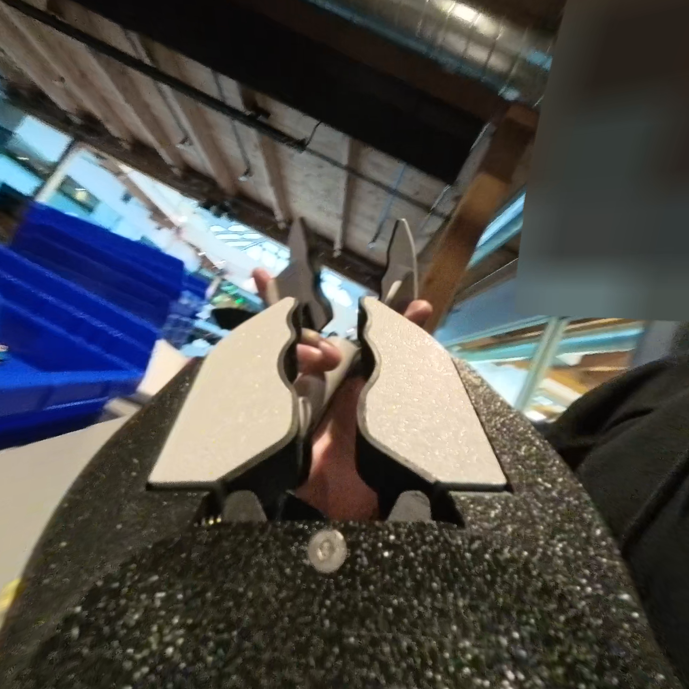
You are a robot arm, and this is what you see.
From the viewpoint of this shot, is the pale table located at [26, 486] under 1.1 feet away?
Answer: yes
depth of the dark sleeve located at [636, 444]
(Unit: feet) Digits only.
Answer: 0.8
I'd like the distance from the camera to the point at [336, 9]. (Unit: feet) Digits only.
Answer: 5.3
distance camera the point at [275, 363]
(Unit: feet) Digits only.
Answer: 0.3
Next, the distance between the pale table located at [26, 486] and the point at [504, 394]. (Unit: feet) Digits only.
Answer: 13.5
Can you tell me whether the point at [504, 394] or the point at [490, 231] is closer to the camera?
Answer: point at [490, 231]
